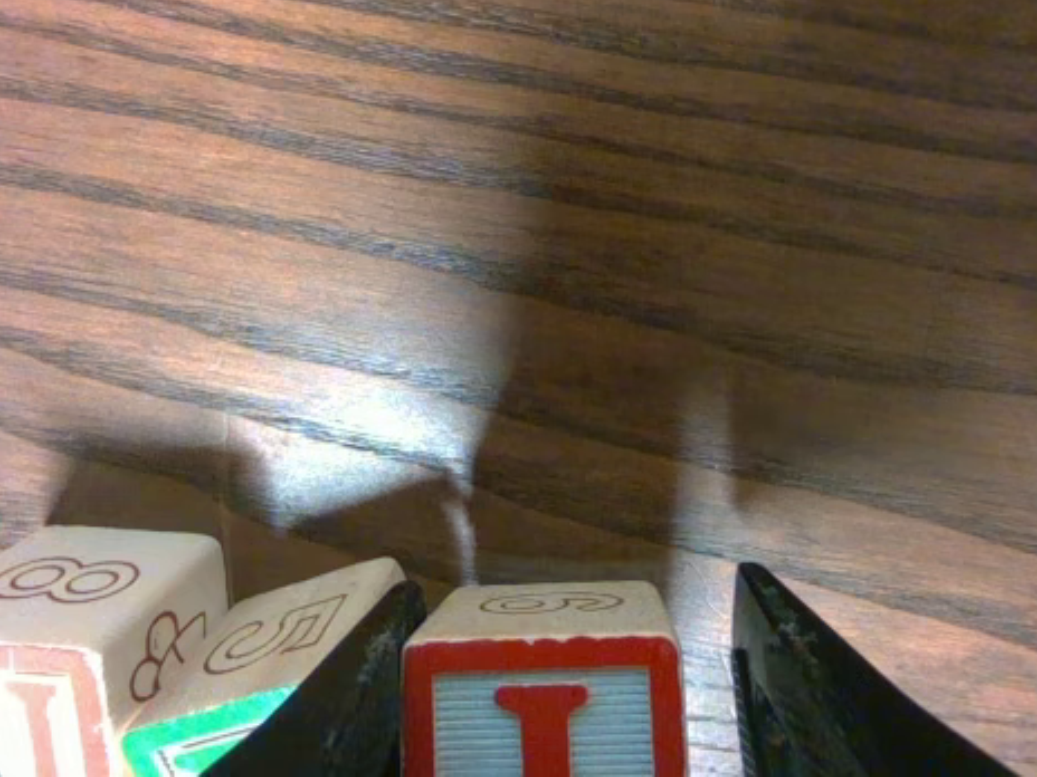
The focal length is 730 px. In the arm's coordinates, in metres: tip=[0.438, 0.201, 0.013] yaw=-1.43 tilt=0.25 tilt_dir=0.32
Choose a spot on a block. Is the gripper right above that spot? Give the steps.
Block: at (541, 677)
Spot straight below the gripper: (561, 637)
Error right in the picture ≈ -0.001 m
Error up in the picture ≈ 0.006 m (measured in the arm's xy plane; from this camera angle, the point appears below the landing spot)
Picture right, in the arm's axes = (cos(yaw), sin(yaw)) = (cos(-1.43), sin(-1.43)) = (0.140, -0.990)
Picture up, in the arm's axes = (-sin(yaw), cos(yaw)) = (0.990, 0.140)
Move = error right * picture right + error up * picture up = -0.001 * (0.140, -0.990) + 0.006 * (0.990, 0.140) = (0.006, 0.002) m
Target = tip + move = (0.438, 0.201) + (0.006, 0.002) = (0.444, 0.203) m
Length of the move = sqrt(0.006^2 + 0.002^2) = 0.006 m
Lined up (within 0.02 m)? 0.006 < 0.02, so yes
